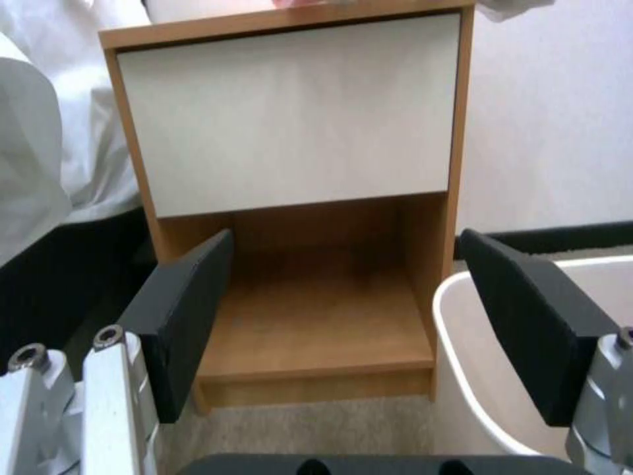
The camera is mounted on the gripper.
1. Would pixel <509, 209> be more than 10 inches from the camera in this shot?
Yes
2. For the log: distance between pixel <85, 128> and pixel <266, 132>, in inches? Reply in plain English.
Pixel <85, 128> and pixel <266, 132> are 8.9 inches apart.
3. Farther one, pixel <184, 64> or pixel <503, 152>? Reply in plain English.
Checking pixel <184, 64> against pixel <503, 152>, the farther from the camera turns out to be pixel <503, 152>.
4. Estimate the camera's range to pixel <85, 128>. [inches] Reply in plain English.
In this image, the depth of pixel <85, 128> is roughly 15.3 inches.
